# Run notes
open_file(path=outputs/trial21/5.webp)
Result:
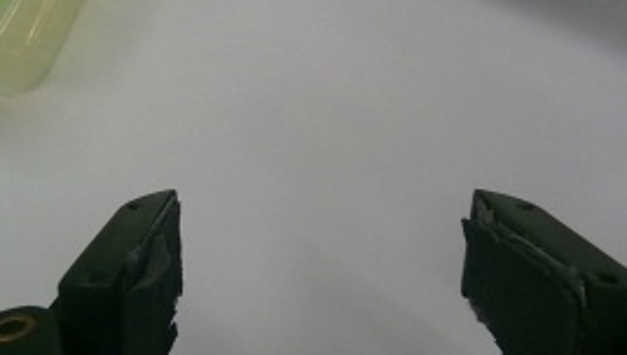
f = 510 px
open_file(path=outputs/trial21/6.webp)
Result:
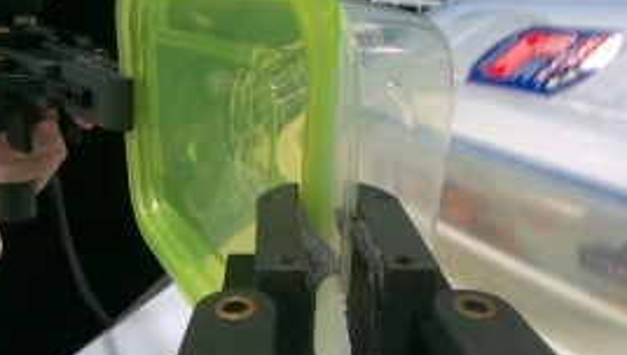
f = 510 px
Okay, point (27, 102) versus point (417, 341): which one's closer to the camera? Point (417, 341)
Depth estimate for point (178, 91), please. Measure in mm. 187mm
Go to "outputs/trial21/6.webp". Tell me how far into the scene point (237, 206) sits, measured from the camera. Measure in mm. 184mm
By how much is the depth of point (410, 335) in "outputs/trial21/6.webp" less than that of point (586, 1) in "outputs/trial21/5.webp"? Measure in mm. 121mm
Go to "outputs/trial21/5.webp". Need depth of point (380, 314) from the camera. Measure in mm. 173mm
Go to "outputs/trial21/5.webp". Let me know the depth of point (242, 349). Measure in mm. 177mm
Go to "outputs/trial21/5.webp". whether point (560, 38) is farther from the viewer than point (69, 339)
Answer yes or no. Yes
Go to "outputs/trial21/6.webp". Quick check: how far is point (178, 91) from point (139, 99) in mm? 34mm
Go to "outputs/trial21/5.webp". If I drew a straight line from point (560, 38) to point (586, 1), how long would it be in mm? 18mm
